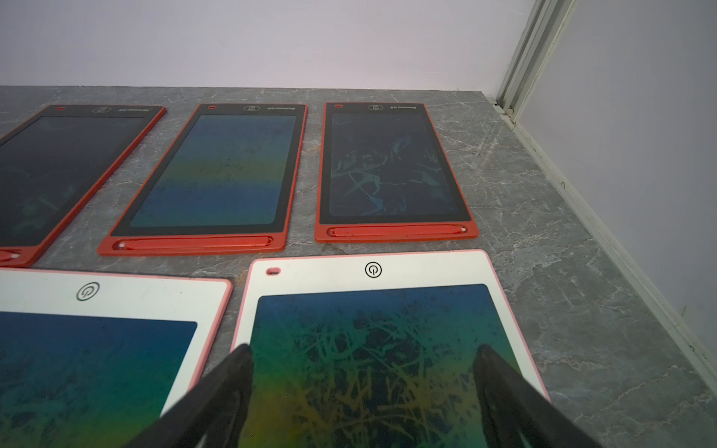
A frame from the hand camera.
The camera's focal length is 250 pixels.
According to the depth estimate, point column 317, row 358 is 15.7 centimeters from the camera.
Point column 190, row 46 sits 34.3 centimeters from the camera.
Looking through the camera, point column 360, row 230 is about 22.0 centimeters away.
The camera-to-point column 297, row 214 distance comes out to 23.2 centimeters.
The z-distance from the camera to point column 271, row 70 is 36.8 centimeters.
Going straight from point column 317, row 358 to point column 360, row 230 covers 10.0 centimeters.
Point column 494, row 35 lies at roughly 36.2 centimeters from the camera.
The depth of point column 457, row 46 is 36.7 centimeters.
